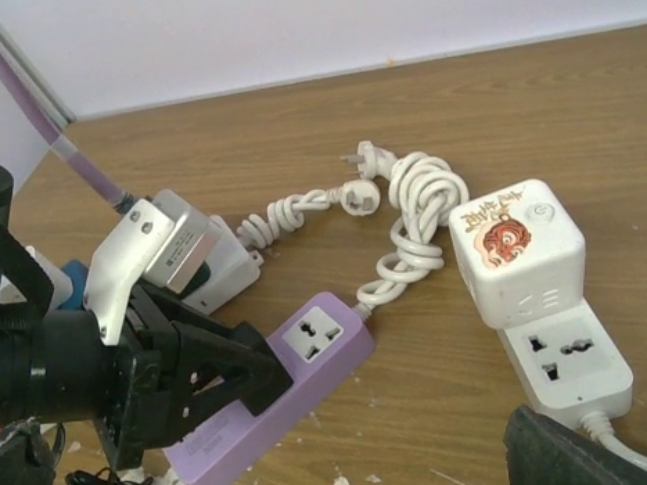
Of the white cube adapter at pixel (518, 248) and point (140, 99), the one nearer the lens is the white cube adapter at pixel (518, 248).
Between point (322, 363) and point (507, 247), the one closer to the camera is point (507, 247).
The camera's distance to point (104, 94) comes out to 79.8 cm.
